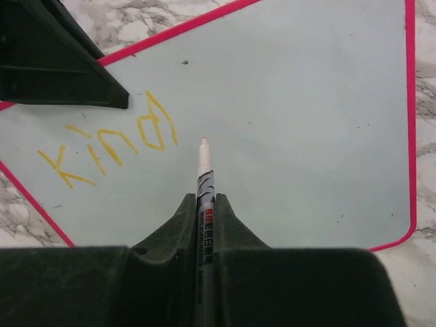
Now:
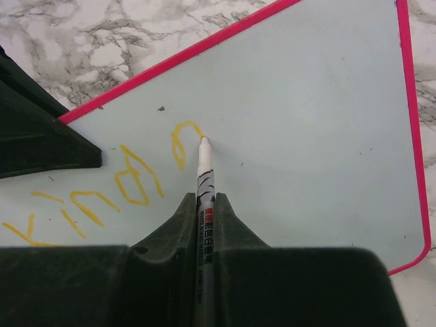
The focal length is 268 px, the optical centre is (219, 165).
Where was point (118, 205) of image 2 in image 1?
[137, 147]
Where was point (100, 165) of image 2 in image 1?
[126, 108]
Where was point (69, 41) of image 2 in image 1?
[101, 15]
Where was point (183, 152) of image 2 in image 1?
[199, 104]
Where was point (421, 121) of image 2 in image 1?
[418, 114]
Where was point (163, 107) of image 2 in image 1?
[186, 61]
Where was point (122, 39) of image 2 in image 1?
[149, 17]
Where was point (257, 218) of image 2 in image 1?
[257, 175]
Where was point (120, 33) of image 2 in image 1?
[148, 12]
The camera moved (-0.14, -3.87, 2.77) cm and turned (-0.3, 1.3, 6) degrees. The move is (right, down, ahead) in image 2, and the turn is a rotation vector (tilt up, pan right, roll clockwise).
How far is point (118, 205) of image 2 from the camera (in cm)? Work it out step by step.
In image 1: (137, 147)
Lens distortion: small
Corrected for the turn = (137, 147) rotated by (0.3, -1.3, -6) degrees = (129, 155)
Disparity in y = 155 − 205 = -50 px
Pixels from centre = 155 − 165 = -10 px
Depth = (focal length × move down − pixels from centre × move ahead) ÷ disparity = (268 × (-3.87) − (-10) × 2.77) ÷ (-50) = (-1037.16 − (-27.7)) ÷ (-50) = -1009.46 ÷ (-50) = 20.2 cm
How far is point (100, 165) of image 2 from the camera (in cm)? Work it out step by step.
In image 1: (126, 108)
Lens distortion: small
Corrected for the turn = (126, 108) rotated by (0.3, -1.3, -6) degrees = (113, 117)
Disparity in y = 117 − 165 = -48 px
Pixels from centre = 117 − 165 = -48 px
Depth = (focal length × move down − pixels from centre × move ahead) ÷ disparity = (268 × (-3.87) − (-48) × 2.77) ÷ (-48) = (-1037.16 − (-132.96)) ÷ (-48) = -904.2 ÷ (-48) = 18.8 cm
